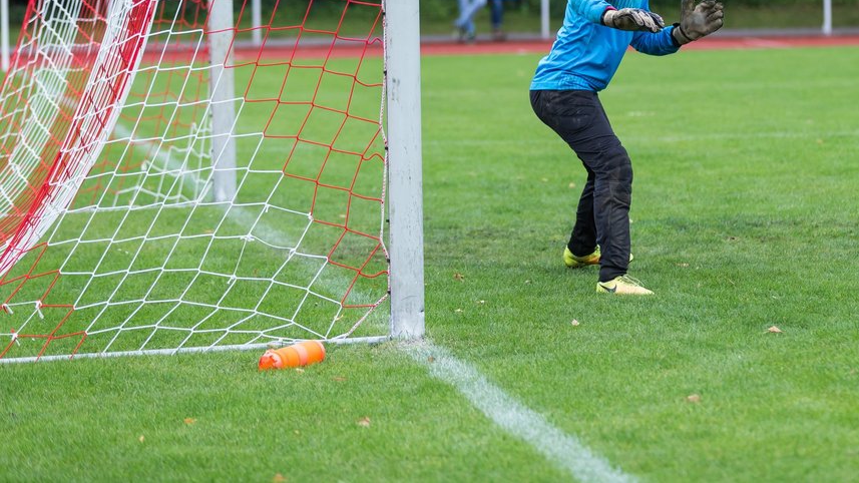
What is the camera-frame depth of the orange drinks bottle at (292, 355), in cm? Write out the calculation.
Edges: (257, 365), (325, 349)
True size parallel to the image plane ≈ 25.6 cm
Apparent size = √((325 - 257)² + (365 - 349)²) = 70 px
Focal length ≈ 2740 px
Distance = focal length × true size / apparent size = 2740 × 25.6 / 70 = 1002.1 cm
